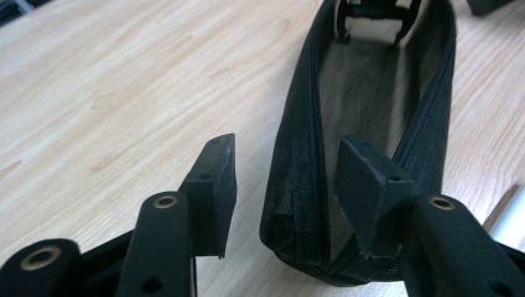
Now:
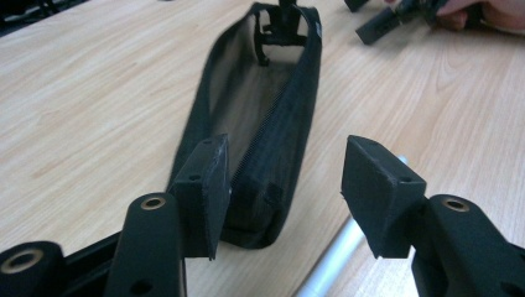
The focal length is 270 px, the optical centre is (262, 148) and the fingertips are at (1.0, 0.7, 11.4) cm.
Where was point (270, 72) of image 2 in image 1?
[352, 52]
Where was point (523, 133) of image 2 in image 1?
out of view
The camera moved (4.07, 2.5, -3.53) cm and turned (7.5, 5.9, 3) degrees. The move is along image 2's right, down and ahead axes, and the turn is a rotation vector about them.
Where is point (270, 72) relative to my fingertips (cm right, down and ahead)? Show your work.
Same point in image 1: (352, 52)
Lens distortion: small
Corrected for the turn = (352, 52) rotated by (-7.5, -5.9, -3) degrees = (315, 89)
Parallax in x = 315 - 270 = 45 px
Pixels from centre = 315 - 262 = 53 px
Depth = (focal length * move right - pixels from centre * move ahead) / parallax = (270 * 4.07 - 53 * (-3.53)) / 45 = (1098.9 - (-187.09)) / 45 = 1285.99 / 45 = 28.6 cm
Right of the camera = (x - centre x) * depth / focal length = (270 - 262) * 28.6 / 270 = 0.8 cm
Down from the camera = (y - centre y) * depth / focal length = (72 - 148) * 28.6 / 270 = -8.1 cm
From the fingertips = (right, down, depth) - fingertips = (0.8, -8.1, 28.6) - (1.0, 0.7, 11.4) = (-0.2, -8.8, 17.2) cm
Between the fingers? no
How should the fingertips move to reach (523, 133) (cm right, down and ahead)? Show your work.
Same point in image 1: out of view, so can't triangulate
Estimated depth: about 22.5 cm
Right of the camera: about 21.9 cm
Down from the camera: about -1.3 cm
From the fingertips = (right, down, depth) - fingertips = (21.9, -1.3, 22.5) - (1.0, 0.7, 11.4) = (20.9, -2.0, 11.1) cm
Between the fingers? no
